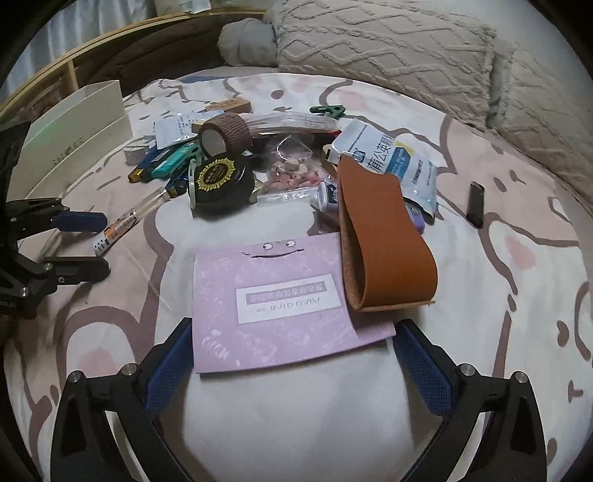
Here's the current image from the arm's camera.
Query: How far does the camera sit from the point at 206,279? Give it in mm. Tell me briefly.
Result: The depth of the point at 206,279 is 113 millimeters.
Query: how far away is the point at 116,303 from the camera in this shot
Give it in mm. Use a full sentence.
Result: Along the camera's viewing axis, the point at 116,303 is 108 millimeters out.
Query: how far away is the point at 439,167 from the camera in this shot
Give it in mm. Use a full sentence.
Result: The range from the camera to the point at 439,167 is 209 millimeters.
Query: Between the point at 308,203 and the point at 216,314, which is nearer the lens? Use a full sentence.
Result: Depth-wise, of the point at 216,314 and the point at 308,203, the nearer is the point at 216,314.
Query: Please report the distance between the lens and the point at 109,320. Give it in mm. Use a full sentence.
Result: The range from the camera to the point at 109,320 is 101 millimeters.
